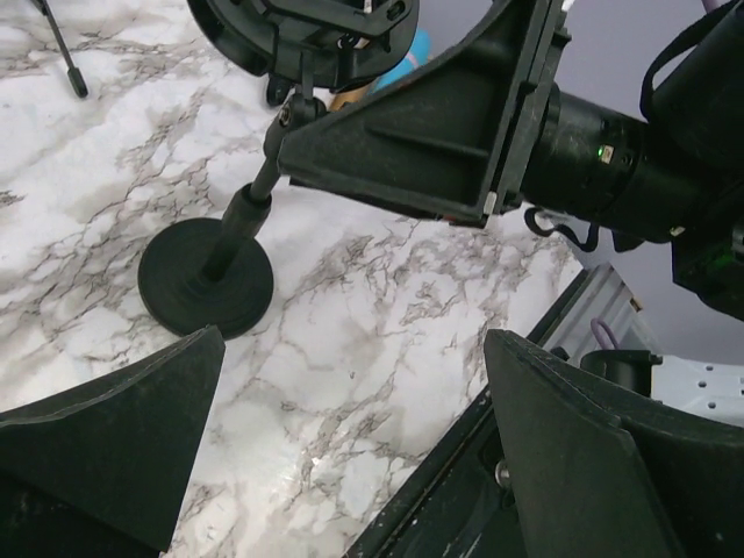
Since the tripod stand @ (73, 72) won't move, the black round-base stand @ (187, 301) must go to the left in the image to meet it.
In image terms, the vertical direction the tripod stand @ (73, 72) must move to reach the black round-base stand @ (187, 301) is down.
